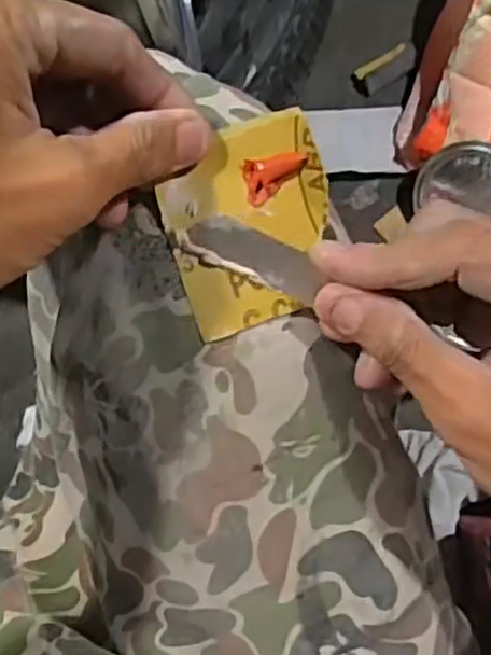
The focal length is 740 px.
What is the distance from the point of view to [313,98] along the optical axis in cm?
73.3

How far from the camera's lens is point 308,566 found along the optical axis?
292 mm

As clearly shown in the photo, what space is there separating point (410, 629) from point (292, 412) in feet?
0.383

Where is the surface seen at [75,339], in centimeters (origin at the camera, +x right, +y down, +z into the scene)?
(-6.7, 0.5, 28.9)

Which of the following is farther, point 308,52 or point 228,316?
point 308,52

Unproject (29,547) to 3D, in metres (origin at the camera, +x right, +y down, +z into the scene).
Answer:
(-0.134, 0.137, 0.449)

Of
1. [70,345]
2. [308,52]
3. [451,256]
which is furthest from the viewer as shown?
[308,52]

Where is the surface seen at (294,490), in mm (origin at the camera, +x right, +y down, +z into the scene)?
(19, 62, 282)

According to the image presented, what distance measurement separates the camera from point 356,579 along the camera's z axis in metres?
0.299

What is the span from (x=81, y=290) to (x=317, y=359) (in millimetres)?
92

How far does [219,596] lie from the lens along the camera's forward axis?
0.975 feet

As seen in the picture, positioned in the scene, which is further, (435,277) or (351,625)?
(351,625)

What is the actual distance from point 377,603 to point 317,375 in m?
0.102

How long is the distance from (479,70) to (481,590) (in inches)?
17.96

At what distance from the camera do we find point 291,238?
265mm

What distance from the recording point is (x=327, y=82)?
735 millimetres

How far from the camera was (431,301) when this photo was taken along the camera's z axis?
0.295 meters

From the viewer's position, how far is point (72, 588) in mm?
423

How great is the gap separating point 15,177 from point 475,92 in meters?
0.604

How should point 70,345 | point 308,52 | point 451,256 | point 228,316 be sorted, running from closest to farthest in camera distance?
point 451,256, point 228,316, point 70,345, point 308,52

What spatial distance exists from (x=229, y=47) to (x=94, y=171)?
0.410m

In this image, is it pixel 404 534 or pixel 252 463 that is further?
pixel 404 534

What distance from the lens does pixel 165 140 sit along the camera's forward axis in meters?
0.233
